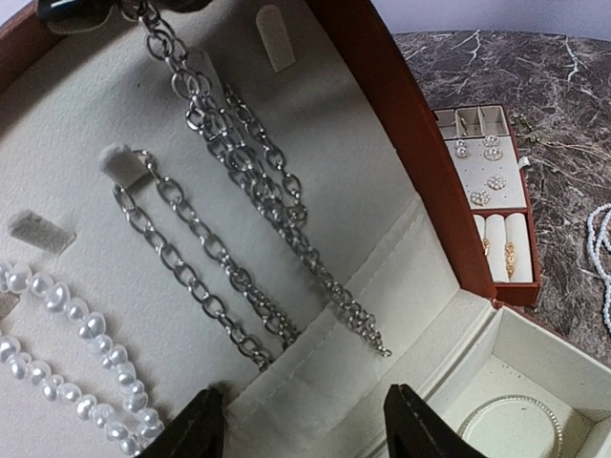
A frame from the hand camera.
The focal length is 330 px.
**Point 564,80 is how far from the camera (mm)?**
~284 mm.

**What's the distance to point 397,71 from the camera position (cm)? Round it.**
~8 cm.

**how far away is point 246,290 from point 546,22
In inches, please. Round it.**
~27 in.

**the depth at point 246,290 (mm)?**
~92 mm.

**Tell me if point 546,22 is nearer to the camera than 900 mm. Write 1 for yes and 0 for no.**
1

